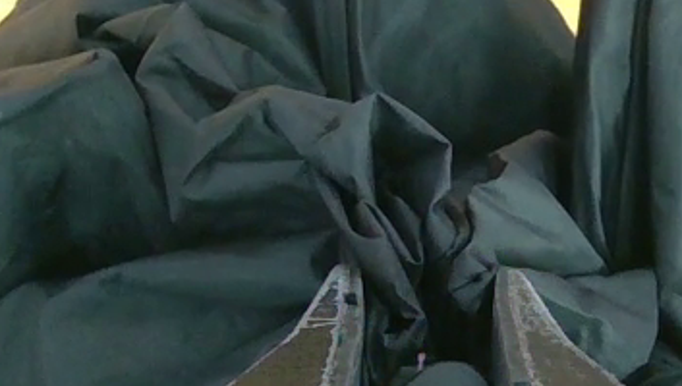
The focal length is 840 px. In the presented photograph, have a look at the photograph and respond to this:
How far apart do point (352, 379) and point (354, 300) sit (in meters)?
0.025

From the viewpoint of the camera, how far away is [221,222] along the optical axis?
0.623 ft

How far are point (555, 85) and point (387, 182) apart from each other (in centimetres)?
7.5

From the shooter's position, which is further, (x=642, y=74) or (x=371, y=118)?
(x=642, y=74)

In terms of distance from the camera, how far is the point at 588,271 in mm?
184

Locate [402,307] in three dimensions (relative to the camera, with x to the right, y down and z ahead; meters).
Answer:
(0.011, 0.021, 0.150)

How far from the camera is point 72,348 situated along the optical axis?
0.633 ft

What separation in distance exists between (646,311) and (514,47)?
0.267 feet

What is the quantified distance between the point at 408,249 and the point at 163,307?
6.1cm

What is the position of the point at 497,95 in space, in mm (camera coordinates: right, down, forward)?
(43, -26, 223)

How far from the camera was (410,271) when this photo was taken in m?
0.159

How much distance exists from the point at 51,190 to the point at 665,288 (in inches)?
5.87

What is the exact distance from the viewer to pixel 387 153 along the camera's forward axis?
17.7cm

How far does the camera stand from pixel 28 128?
0.680 ft

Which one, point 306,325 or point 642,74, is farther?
point 642,74

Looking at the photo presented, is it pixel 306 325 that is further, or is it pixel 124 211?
pixel 124 211

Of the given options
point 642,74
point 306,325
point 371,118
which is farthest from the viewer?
point 642,74

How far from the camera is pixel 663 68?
19.6 centimetres

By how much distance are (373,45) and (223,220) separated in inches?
2.56

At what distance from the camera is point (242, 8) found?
8.81 inches

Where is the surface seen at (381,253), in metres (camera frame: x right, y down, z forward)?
(0.008, 0.011, 0.157)

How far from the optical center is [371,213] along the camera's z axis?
0.165 meters

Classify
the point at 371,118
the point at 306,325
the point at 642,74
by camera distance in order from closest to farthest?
the point at 306,325
the point at 371,118
the point at 642,74
